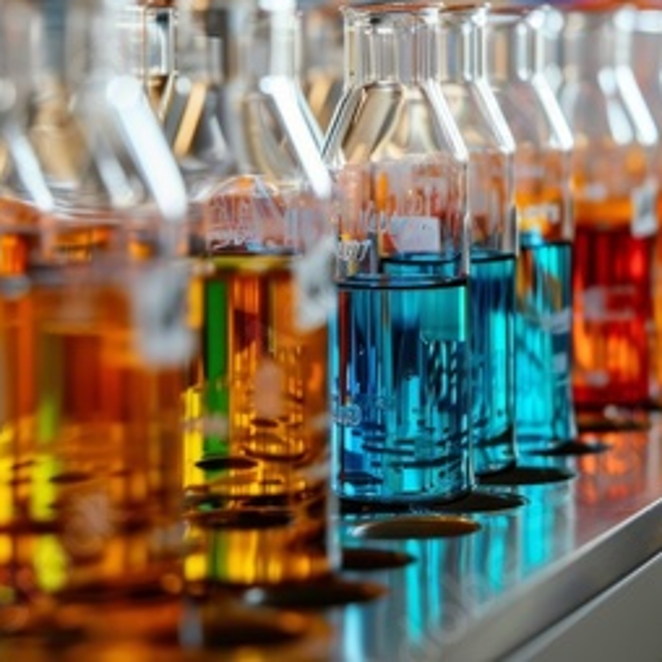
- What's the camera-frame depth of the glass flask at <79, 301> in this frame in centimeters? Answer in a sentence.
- From the lens, the glass flask at <79, 301> is about 80.3 cm away.
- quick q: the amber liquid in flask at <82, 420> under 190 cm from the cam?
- yes
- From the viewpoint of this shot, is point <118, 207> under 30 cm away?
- no
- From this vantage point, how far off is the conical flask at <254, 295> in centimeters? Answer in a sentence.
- Looking through the camera, the conical flask at <254, 295> is about 88.4 cm away.
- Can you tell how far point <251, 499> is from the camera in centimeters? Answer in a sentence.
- Point <251, 499> lies at roughly 88.0 cm from the camera.
